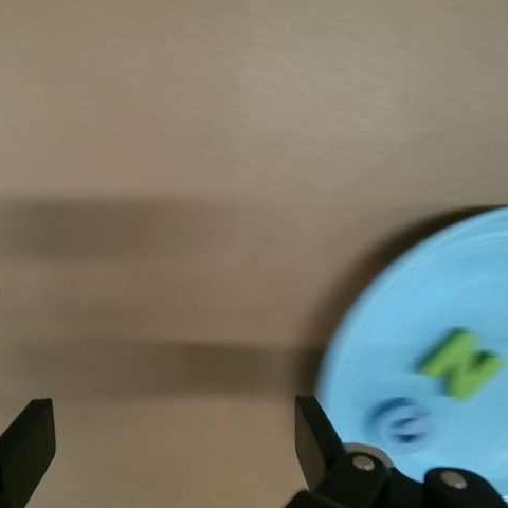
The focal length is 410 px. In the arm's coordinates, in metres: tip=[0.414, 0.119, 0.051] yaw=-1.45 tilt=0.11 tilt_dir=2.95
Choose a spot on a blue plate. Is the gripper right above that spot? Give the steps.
Blue plate: pixel (470, 277)
Going straight down, the gripper lands at: (183, 344)
Error right in the image ≈ 0.144 m
Error up in the image ≈ 0.037 m
Image right, in the arm's axes = (cos(yaw), sin(yaw)) = (cos(-1.45), sin(-1.45)) = (0.121, -0.993)
Image up, in the arm's axes = (-sin(yaw), cos(yaw)) = (0.993, 0.121)
Move = error right * image right + error up * image up = 0.144 * (0.121, -0.993) + 0.037 * (0.993, 0.121) = (0.054, -0.139) m
New position = tip + move = (0.414, 0.119) + (0.054, -0.139) = (0.468, -0.020) m
Length of the move = sqrt(0.054^2 + (-0.139)^2) = 0.149 m
Lined up (within 0.02 m)? 0.149 >= 0.02, so no
